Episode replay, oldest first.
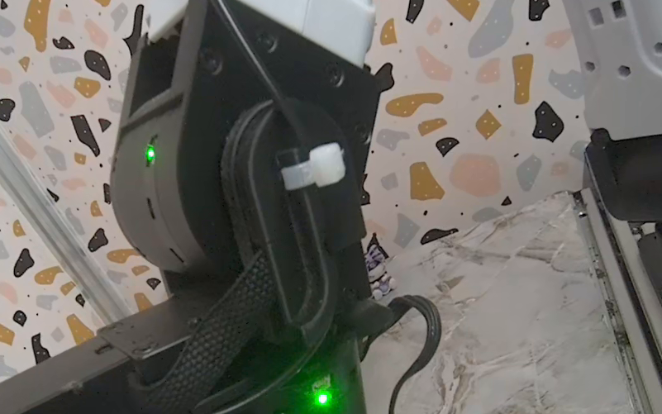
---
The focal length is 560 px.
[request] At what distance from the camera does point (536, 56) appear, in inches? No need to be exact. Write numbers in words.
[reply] twenty-seven inches
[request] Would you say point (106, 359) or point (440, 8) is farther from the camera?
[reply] point (440, 8)
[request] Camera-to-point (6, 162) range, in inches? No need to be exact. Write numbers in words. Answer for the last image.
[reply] thirty-three inches
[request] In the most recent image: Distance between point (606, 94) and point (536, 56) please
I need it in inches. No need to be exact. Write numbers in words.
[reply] fifteen inches
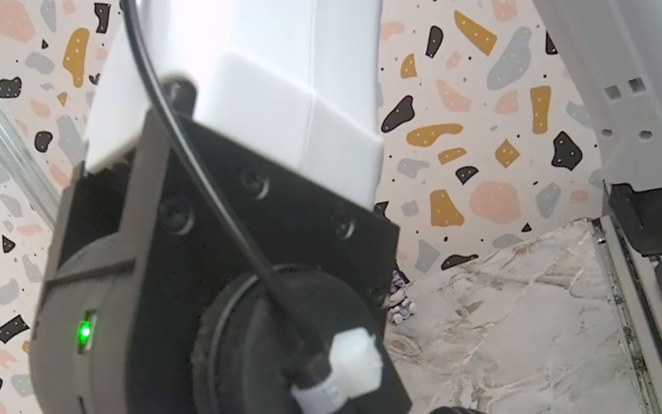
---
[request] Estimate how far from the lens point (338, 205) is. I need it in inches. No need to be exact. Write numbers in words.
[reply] five inches
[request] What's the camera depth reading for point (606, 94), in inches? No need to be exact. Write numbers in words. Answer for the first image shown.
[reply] thirteen inches
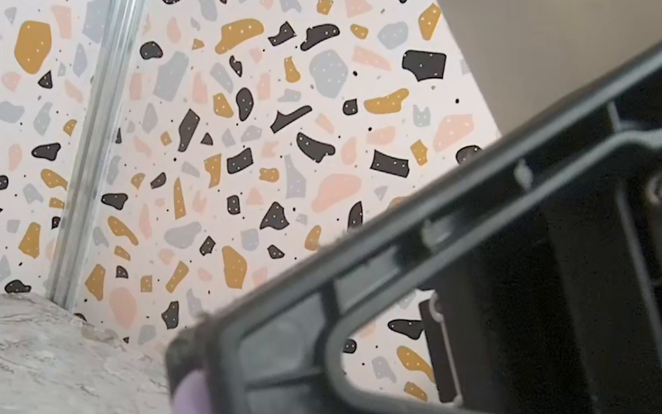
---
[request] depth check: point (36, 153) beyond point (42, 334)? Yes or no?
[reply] yes
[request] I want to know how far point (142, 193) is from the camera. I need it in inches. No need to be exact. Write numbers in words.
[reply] thirty-five inches
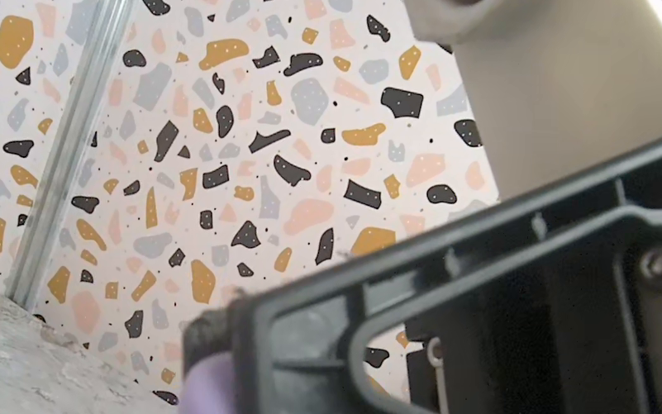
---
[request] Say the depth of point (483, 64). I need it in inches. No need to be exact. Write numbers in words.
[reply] six inches
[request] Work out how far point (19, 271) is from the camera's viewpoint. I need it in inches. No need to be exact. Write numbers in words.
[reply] thirty-three inches
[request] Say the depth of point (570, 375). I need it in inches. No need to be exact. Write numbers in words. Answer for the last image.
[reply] four inches
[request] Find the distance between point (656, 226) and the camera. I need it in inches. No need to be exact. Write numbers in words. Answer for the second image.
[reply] fourteen inches
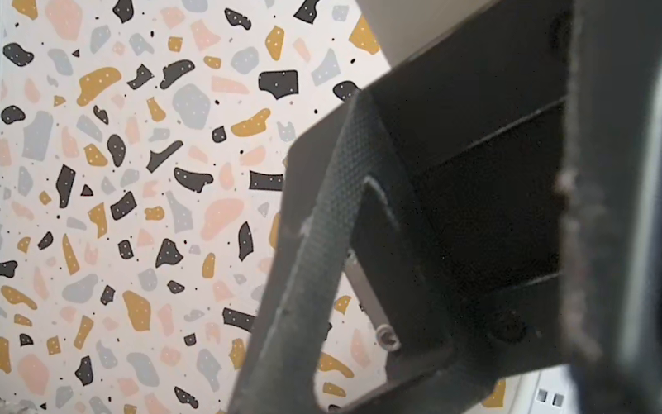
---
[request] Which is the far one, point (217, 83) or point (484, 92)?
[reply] point (217, 83)
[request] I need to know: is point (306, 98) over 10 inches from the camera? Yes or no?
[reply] yes
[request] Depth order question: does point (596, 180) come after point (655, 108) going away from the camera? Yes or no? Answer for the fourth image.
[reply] no
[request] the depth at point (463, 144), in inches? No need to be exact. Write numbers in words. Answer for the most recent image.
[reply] five inches
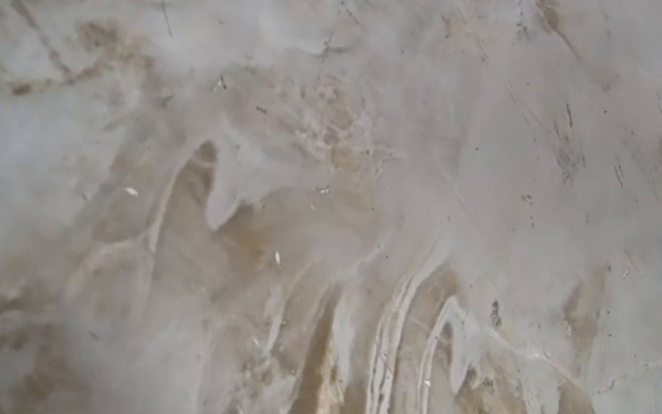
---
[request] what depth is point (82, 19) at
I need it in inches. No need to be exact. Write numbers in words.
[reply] five inches
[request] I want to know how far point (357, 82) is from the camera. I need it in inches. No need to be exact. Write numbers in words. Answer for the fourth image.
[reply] thirty-two inches
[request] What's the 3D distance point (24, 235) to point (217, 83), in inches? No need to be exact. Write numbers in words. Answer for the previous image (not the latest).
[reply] fourteen inches
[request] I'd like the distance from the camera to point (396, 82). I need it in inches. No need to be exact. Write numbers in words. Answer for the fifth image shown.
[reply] five inches
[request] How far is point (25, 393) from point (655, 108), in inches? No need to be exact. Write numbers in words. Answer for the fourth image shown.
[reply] twenty-five inches
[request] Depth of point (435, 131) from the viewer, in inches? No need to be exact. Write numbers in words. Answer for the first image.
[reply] twenty-nine inches
